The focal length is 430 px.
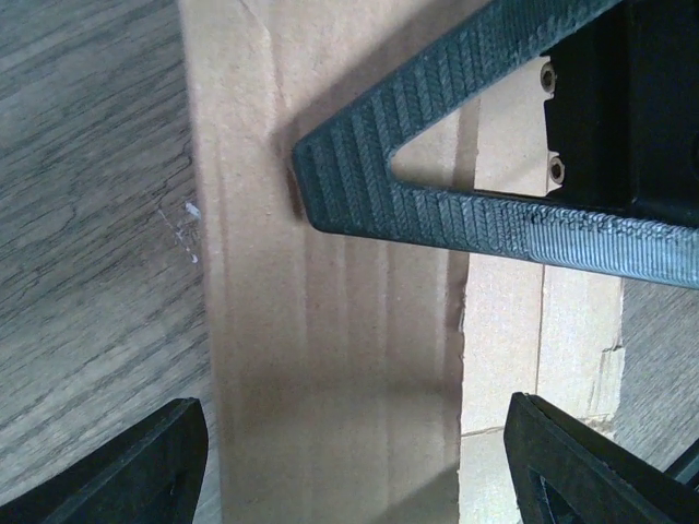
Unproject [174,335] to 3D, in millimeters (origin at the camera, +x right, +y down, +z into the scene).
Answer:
(-70, 27, 166)

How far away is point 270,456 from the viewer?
0.082 m

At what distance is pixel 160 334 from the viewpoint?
165 mm

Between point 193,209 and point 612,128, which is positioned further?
point 193,209

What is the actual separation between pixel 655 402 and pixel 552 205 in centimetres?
24.4

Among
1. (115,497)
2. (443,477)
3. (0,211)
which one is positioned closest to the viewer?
(115,497)

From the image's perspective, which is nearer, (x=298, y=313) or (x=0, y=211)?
(x=298, y=313)

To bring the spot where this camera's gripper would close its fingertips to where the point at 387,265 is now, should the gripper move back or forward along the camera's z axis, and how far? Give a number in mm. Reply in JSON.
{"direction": "back", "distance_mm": 19}

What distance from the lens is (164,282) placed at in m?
0.164

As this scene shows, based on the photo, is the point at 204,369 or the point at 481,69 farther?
the point at 204,369

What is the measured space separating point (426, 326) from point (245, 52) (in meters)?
0.056

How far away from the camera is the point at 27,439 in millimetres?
154

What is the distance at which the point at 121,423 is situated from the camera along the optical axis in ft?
0.535

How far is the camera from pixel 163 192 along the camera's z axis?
0.162m

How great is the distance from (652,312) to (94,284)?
0.277 metres

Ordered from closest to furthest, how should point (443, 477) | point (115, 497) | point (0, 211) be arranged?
point (115, 497) < point (443, 477) < point (0, 211)

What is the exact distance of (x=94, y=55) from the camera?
0.153 meters

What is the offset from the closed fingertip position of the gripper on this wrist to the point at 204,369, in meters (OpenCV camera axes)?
(-0.060, 0.007, 0.076)

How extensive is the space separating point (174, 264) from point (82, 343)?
44 mm

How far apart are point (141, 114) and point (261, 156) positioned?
11.6cm

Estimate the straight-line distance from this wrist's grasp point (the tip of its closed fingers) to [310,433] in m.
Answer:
0.017

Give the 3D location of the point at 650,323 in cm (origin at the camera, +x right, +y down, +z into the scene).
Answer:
(16.7, 3.3, 23.8)

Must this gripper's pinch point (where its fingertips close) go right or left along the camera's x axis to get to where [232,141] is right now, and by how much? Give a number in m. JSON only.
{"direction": "left", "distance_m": 0.020}

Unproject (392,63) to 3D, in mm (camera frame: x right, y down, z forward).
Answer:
(6, -33, 71)

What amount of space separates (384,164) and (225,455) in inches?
2.42

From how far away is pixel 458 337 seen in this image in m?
0.082

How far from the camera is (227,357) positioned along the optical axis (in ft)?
0.248
